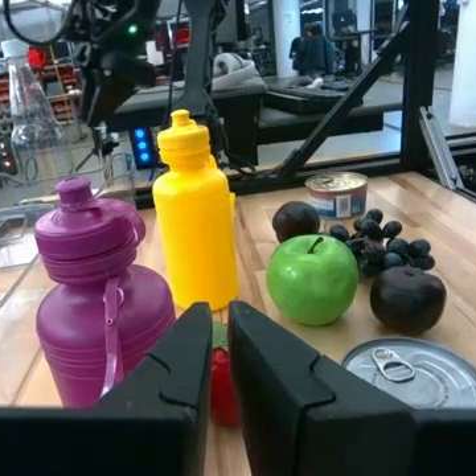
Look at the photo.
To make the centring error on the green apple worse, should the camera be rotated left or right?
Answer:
left
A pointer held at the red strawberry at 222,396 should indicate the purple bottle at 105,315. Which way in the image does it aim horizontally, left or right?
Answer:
left
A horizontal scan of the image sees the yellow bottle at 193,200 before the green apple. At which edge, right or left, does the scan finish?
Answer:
right
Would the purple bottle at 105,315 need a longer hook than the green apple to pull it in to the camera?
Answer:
no
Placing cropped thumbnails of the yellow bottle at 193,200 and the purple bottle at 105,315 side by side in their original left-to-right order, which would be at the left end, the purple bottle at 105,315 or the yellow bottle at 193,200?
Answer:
the purple bottle
